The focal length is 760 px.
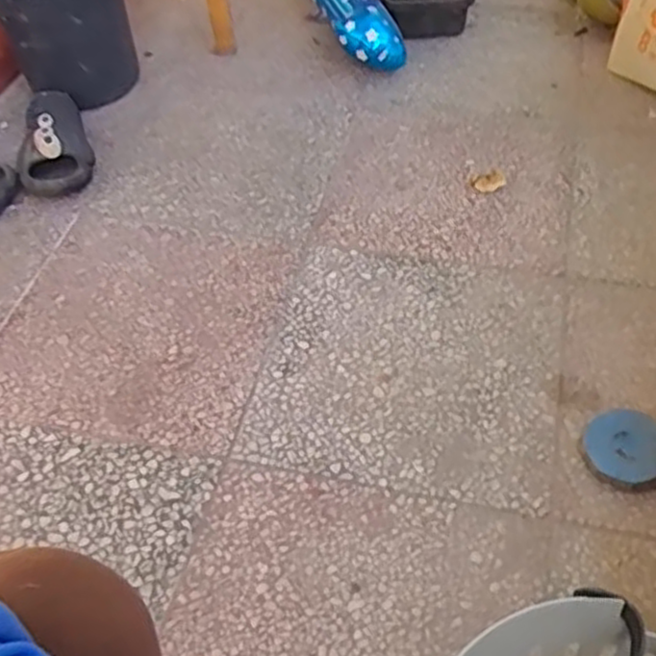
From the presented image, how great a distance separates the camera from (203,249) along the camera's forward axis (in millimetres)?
1229

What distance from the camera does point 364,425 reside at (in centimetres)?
98.5

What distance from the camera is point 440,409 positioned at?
38.75 inches

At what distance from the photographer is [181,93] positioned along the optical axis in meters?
1.537

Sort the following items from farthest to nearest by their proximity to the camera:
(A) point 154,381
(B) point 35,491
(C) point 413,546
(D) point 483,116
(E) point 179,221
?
(D) point 483,116
(E) point 179,221
(A) point 154,381
(B) point 35,491
(C) point 413,546

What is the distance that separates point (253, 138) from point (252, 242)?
301 millimetres

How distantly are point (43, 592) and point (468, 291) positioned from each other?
868 mm

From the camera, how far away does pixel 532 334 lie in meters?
1.063

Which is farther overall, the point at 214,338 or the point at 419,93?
the point at 419,93

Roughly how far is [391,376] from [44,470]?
0.469 m

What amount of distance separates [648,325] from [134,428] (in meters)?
0.734

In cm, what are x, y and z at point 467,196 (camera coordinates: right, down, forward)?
(23.7, -22.2, 127.5)

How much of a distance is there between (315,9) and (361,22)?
0.241 meters

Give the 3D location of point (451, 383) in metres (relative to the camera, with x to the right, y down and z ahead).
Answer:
(0.167, 0.075, 1.011)

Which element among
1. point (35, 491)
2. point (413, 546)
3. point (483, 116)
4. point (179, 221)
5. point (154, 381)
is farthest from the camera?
point (483, 116)

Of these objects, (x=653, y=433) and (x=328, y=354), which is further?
(x=328, y=354)

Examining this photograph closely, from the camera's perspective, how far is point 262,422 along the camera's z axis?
3.326 feet

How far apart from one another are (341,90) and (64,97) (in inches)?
21.17

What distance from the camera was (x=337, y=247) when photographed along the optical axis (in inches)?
47.79

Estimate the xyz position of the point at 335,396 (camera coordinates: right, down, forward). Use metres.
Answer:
(0.010, 0.094, 1.034)

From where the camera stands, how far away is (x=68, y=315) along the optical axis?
115.2 centimetres

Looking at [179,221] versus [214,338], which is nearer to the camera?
[214,338]

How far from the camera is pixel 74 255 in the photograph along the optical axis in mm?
1248
